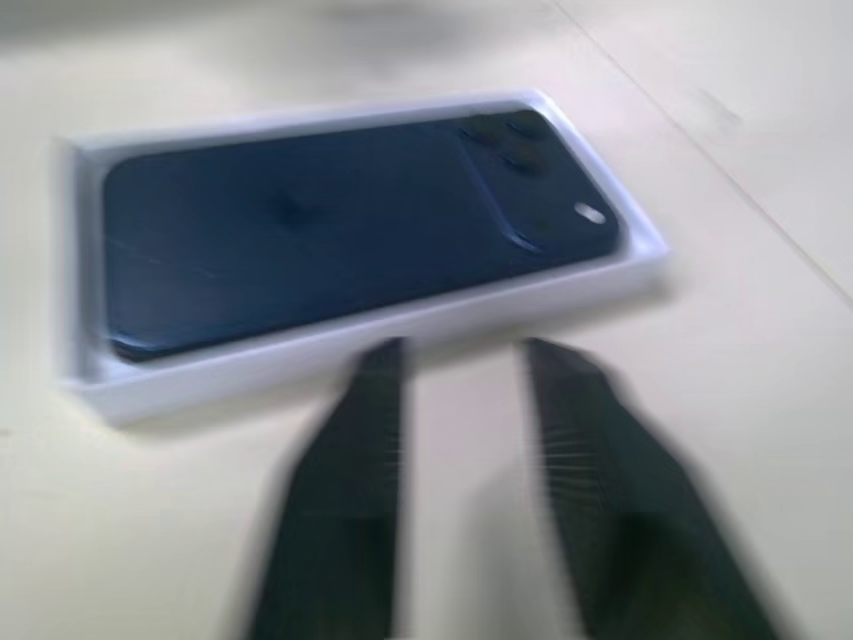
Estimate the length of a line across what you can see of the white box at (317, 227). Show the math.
Actual span ≈ 18.4 cm
Opposite edges: (68, 289), (600, 159)
Apparent span = √((600 − 68)² + (289 − 159)²) = 548 px
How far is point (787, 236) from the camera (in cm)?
21.0
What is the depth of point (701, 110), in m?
0.254
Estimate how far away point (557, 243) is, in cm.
16.4
